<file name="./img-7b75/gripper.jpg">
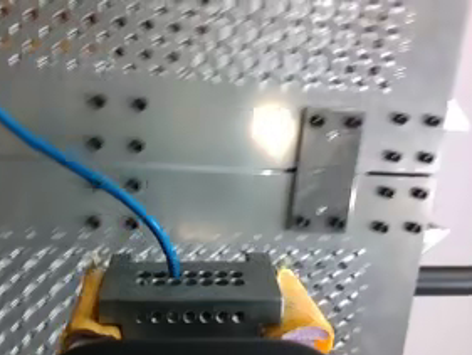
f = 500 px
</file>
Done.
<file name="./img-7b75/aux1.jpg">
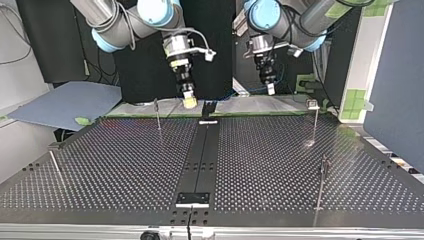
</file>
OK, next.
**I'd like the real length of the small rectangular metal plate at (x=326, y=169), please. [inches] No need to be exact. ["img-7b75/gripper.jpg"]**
4in

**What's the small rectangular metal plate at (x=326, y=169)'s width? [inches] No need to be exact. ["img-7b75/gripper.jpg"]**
2in

